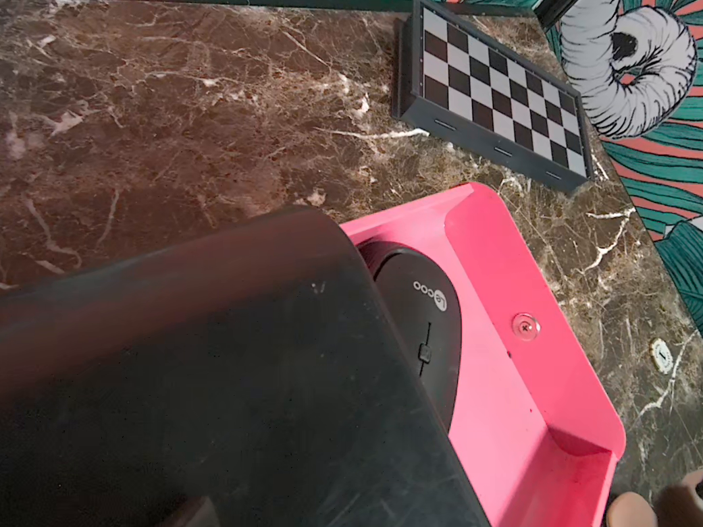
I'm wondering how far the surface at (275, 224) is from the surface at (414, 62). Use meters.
0.328
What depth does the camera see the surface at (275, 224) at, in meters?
0.146
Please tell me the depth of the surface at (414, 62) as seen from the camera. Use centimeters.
41.7
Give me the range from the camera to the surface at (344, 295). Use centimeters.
14.0
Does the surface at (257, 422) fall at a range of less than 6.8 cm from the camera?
no
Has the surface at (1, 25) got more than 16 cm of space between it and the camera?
yes
